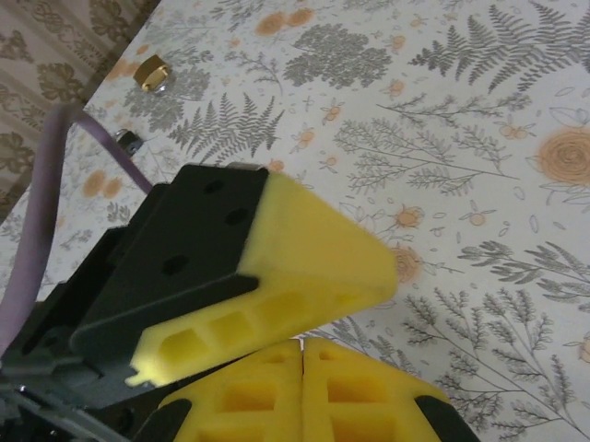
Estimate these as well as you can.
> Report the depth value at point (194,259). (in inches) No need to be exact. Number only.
3
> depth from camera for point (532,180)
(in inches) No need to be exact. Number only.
10
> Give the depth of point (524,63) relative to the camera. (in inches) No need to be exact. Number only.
11
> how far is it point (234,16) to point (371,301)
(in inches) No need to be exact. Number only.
21
